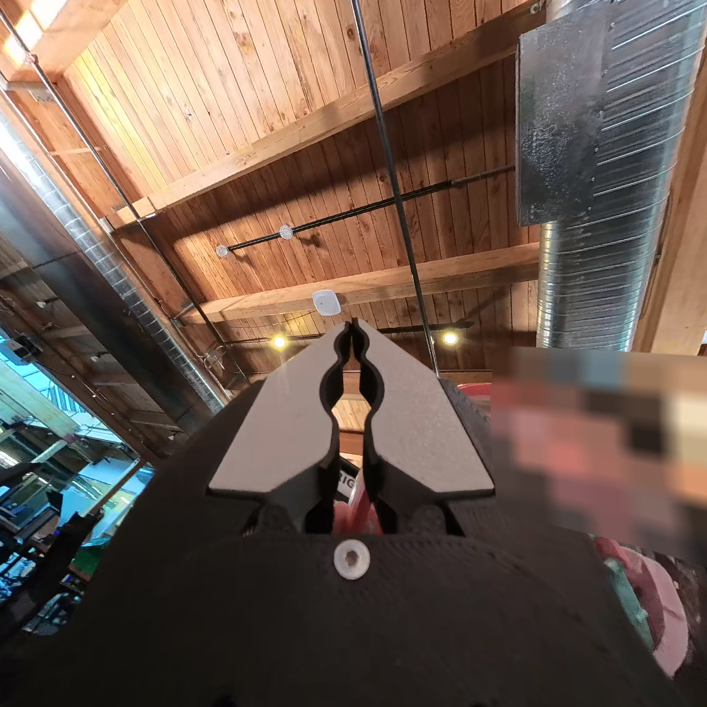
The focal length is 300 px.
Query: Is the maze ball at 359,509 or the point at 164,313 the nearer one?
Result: the maze ball at 359,509
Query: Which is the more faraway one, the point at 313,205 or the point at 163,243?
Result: the point at 163,243
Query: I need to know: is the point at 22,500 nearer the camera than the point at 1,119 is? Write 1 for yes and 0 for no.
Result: 0
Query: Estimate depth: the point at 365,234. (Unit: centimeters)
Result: 266 cm
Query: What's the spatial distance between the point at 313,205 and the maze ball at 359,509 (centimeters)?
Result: 291 cm
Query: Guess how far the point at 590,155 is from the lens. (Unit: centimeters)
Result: 122 cm
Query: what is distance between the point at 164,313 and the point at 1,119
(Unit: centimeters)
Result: 188 cm
